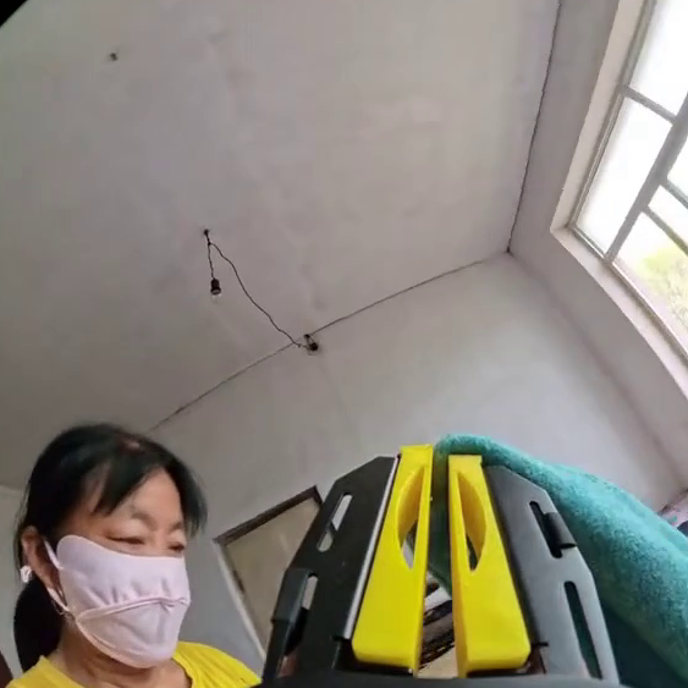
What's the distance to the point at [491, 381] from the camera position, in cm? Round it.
242 cm
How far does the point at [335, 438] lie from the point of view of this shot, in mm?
2511 mm
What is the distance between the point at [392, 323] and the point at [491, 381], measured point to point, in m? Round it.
0.98 m
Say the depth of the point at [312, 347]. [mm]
2998 mm
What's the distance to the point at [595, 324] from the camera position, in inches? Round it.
89 in
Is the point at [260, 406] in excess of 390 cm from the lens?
nope
